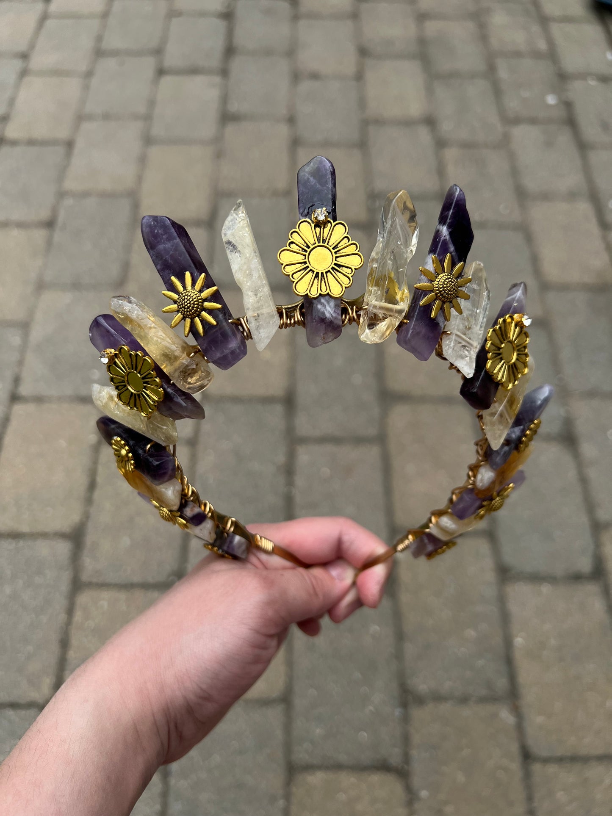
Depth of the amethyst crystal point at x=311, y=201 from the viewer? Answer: Along the camera's viewing axis, the amethyst crystal point at x=311, y=201 is 0.404 metres out.
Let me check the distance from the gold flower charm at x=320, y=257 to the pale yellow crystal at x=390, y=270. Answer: The distance separating the gold flower charm at x=320, y=257 and the pale yellow crystal at x=390, y=270 is roughly 0.029 metres.
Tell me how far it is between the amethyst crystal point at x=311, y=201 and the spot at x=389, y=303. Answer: Straight-line distance, the amethyst crystal point at x=311, y=201 to the spot at x=389, y=303: 0.050 metres.
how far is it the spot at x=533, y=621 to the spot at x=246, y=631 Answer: The distance from the spot at x=533, y=621 to the spot at x=246, y=631 is 0.212 metres.
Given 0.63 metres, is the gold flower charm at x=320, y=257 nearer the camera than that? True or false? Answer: true
